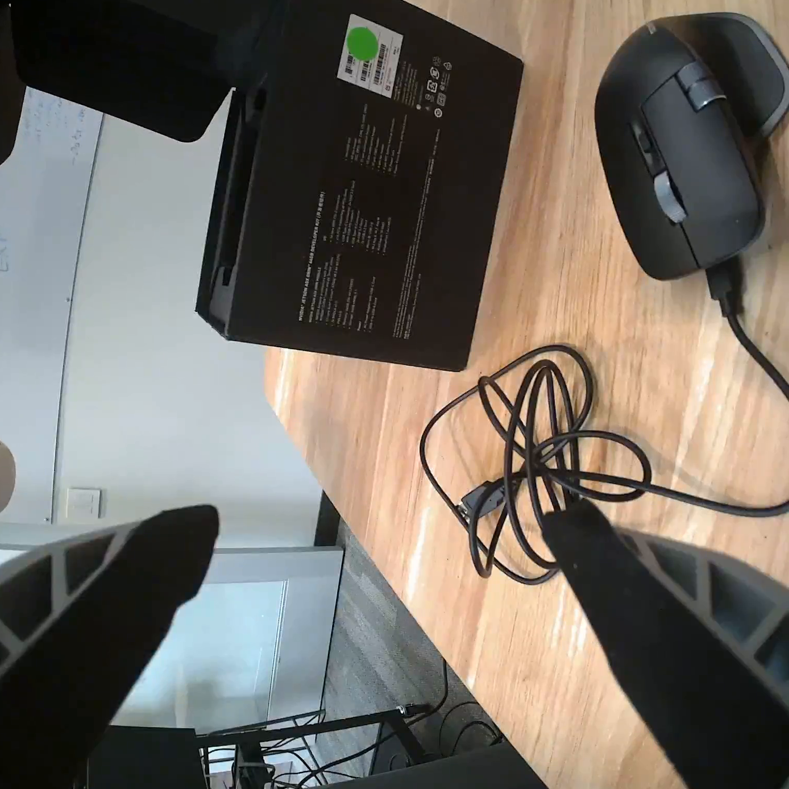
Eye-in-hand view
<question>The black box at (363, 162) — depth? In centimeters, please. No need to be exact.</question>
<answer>28 cm.</answer>
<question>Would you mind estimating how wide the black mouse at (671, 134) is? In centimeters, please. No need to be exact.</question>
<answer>6 cm.</answer>
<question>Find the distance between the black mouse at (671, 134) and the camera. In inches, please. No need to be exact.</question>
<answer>7 in.</answer>
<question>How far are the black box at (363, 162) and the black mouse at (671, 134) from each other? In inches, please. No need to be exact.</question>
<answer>6 in.</answer>
